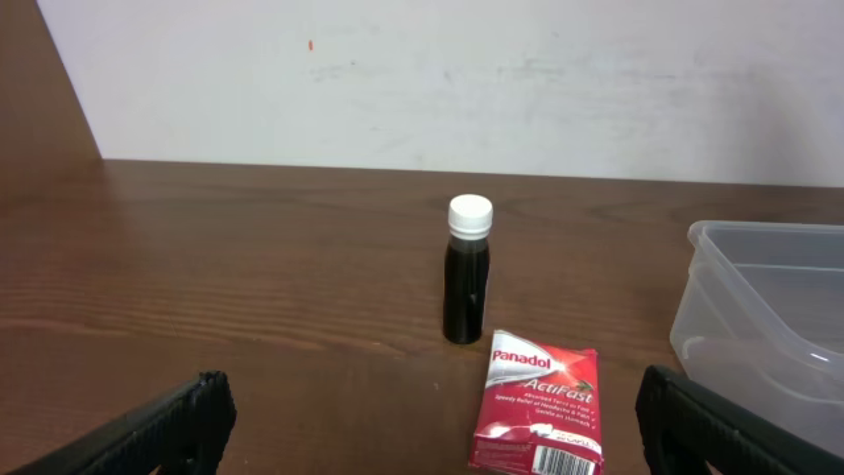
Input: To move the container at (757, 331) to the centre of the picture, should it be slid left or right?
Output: left
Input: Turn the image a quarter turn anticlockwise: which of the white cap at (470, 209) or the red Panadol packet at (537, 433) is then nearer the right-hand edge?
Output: the red Panadol packet
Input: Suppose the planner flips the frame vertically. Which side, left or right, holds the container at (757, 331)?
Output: right
